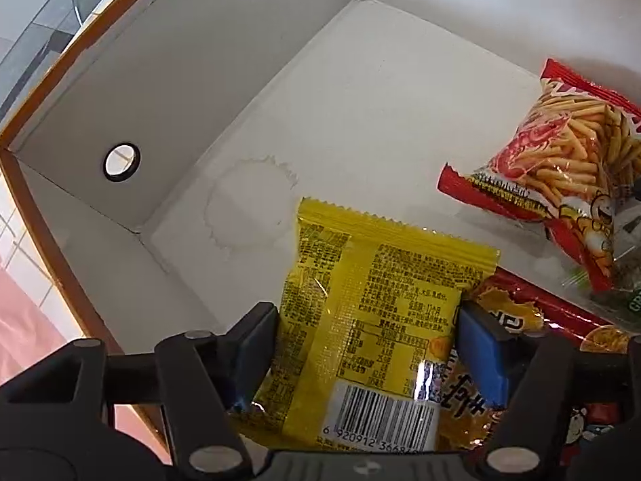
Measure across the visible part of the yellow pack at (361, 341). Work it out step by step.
Physical span: about 4.6 cm
Endpoints: (281, 319), (444, 364)
Span in pixels = sqrt((444 - 281)^2 + (364 - 319)^2) = 169 px
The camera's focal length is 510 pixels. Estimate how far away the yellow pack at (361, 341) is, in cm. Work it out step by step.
Distance = focal length * physical span / span in pixels = 510 * 4.6 / 169 = 13.9 cm
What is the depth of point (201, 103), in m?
0.258
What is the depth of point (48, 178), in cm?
20.5
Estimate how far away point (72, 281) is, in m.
0.136
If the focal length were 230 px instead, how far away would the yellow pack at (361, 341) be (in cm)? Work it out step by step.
Distance = focal length * physical span / span in pixels = 230 * 4.6 / 169 = 6.3 cm
